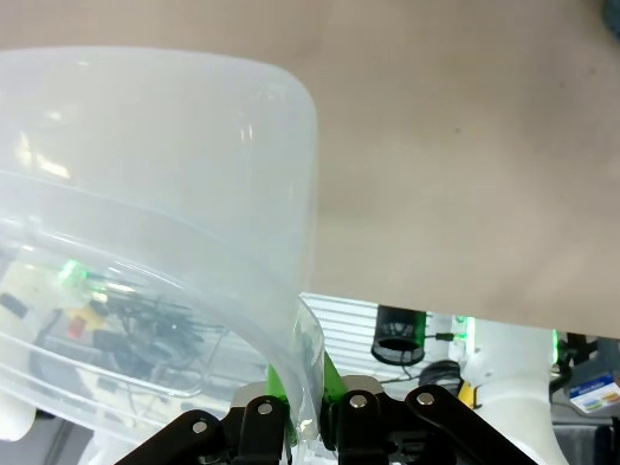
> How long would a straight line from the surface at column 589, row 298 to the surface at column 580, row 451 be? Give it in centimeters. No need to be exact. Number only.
268
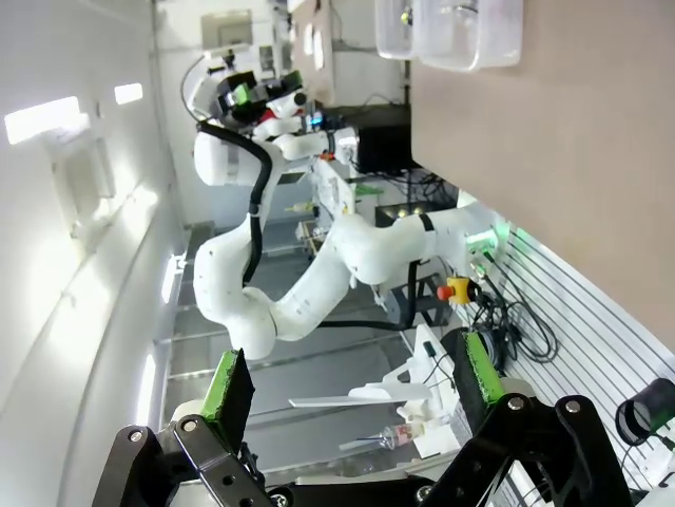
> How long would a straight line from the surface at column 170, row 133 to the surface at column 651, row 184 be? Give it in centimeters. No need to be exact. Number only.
502
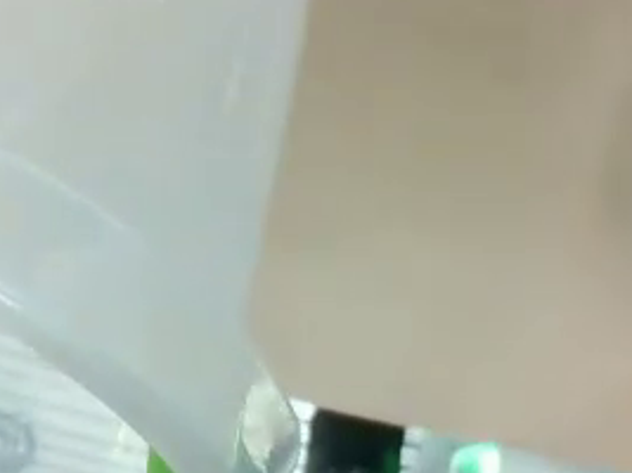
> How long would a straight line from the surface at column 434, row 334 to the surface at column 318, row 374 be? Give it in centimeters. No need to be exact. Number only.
7
